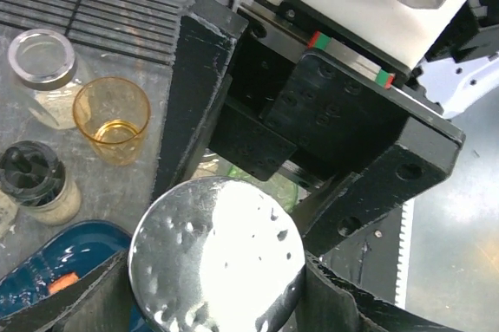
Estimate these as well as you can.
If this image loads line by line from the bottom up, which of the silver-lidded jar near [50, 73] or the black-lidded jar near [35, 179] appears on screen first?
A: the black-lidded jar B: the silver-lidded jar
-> A
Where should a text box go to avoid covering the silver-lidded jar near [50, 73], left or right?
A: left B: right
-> B
